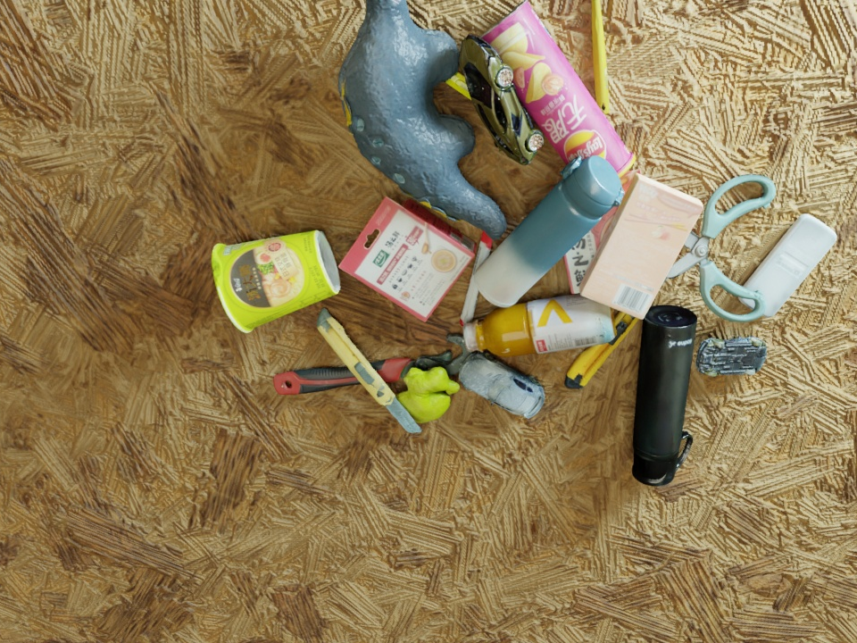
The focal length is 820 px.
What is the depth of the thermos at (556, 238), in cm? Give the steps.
Opposite edges: (480, 293), (612, 165)
True span across the line of sight ≈ 20.9 cm
Apparent span = √((612 − 480)² + (293 − 165)²) = 184 px
Distance from the camera = focal length × true span ÷ apparent span = 820 × 20.9 ÷ 184 = 93.1 cm
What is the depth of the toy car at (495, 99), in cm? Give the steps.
Opposite edges: (467, 35), (528, 164)
True span across the line of sight ≈ 15.4 cm
Apparent span = √((528 − 467)² + (164 − 35)²) = 143 px
Distance from the camera = focal length × true span ÷ apparent span = 820 × 15.4 ÷ 143 = 88.3 cm
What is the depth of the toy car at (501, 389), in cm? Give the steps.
Opposite edges: (462, 365), (543, 405)
True span across the line of sight ≈ 11.9 cm
Apparent span = √((543 − 462)² + (405 − 365)²) = 90 px
Distance from the camera = focal length × true span ÷ apparent span = 820 × 11.9 ÷ 90 = 108.4 cm
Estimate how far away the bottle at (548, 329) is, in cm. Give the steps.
Opposite edges: (464, 336), (611, 316)
True span across the line of sight ≈ 18.7 cm
Apparent span = √((611 − 464)² + (336 − 316)²) = 148 px
Distance from the camera = focal length × true span ÷ apparent span = 820 × 18.7 ÷ 148 = 103.6 cm
